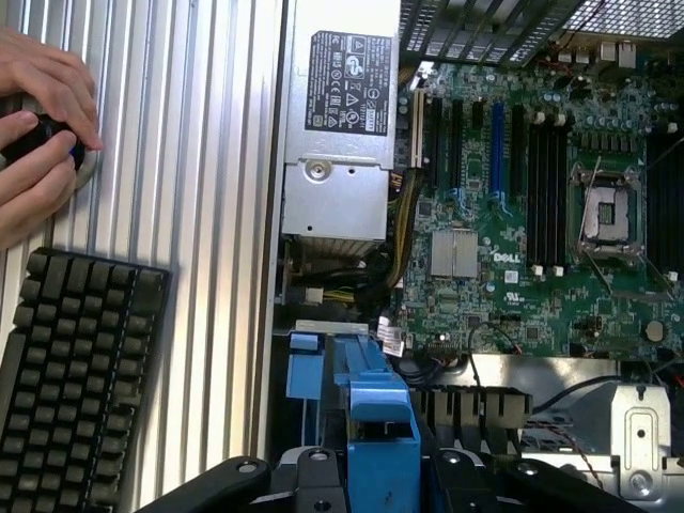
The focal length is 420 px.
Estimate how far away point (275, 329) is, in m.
0.259
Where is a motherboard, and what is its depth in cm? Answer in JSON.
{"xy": [547, 216], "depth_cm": 40.4}
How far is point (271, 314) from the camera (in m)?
0.240
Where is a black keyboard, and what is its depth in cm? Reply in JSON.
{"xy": [89, 315], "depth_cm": 36.7}
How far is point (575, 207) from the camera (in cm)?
40.8
